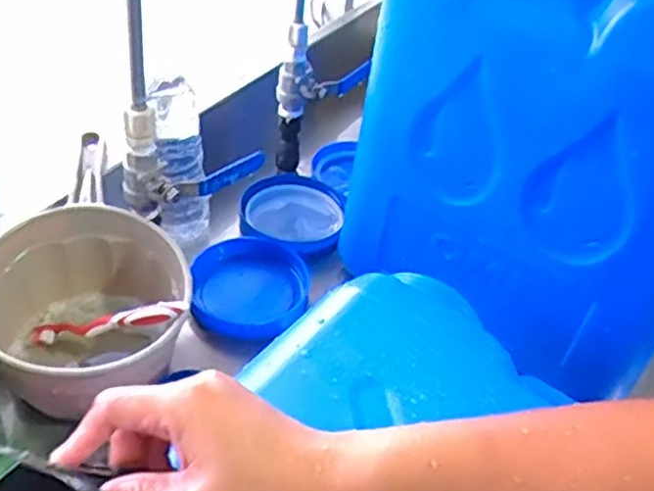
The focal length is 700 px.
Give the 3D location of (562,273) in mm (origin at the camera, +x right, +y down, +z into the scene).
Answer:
(192, 23, 567)

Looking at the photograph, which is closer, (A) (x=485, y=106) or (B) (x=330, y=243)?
(A) (x=485, y=106)

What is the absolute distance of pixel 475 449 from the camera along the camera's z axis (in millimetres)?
342

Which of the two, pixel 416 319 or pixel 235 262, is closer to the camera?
pixel 416 319

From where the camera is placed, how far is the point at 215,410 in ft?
1.096

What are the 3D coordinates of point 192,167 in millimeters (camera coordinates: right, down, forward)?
(-139, -81, 725)

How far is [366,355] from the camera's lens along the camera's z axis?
0.458 metres

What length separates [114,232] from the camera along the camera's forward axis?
644 mm

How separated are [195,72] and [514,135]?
1.428ft

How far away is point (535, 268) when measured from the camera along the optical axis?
0.577 meters

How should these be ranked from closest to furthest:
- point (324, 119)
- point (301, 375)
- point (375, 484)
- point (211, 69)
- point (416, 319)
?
point (375, 484) → point (301, 375) → point (416, 319) → point (211, 69) → point (324, 119)

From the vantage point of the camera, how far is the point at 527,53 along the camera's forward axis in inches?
19.86

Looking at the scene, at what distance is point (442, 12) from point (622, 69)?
0.142 metres

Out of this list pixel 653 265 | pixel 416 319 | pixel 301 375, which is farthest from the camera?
pixel 653 265

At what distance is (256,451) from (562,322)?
0.347 meters

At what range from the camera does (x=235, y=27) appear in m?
0.787

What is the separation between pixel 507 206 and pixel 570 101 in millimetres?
103

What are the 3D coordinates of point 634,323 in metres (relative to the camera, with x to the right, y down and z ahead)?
(0.256, 0.065, 0.577)

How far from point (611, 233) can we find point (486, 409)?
19.1 centimetres

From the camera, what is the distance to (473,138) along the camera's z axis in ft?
1.837

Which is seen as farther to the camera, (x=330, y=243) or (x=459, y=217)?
(x=330, y=243)

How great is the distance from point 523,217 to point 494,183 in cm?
3.5

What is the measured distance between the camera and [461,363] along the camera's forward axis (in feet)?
1.497
